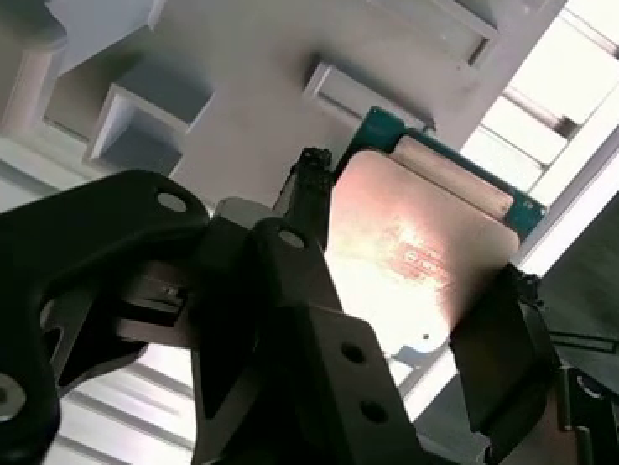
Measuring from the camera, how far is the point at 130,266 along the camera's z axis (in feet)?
0.326

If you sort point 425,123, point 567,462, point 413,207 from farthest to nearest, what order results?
point 425,123, point 413,207, point 567,462

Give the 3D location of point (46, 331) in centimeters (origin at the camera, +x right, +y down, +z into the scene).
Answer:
(-3.4, 1.3, 8.7)

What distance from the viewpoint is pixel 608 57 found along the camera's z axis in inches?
11.28

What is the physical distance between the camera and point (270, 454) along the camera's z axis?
0.246ft

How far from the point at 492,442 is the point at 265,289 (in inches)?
2.36

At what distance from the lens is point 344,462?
6.8 centimetres

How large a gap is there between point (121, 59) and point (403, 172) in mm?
198

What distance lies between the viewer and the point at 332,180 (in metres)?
0.142

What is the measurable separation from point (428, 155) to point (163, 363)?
0.285 m

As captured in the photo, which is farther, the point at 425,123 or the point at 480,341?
the point at 425,123

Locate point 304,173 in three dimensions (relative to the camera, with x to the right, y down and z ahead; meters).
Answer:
(-0.001, -0.012, 0.141)

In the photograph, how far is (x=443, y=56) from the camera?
28.4 centimetres

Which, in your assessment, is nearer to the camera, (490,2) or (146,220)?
(146,220)

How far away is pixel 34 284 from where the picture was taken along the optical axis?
8.1 centimetres

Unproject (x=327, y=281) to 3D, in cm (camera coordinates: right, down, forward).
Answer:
(0.3, 0.8, 10.3)

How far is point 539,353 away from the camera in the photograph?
0.420ft

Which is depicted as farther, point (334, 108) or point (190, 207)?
point (334, 108)

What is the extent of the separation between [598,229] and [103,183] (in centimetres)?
126.5

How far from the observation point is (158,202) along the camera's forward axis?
0.106m

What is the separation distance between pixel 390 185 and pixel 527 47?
170 millimetres

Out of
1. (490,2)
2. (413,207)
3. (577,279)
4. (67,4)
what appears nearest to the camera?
(413,207)
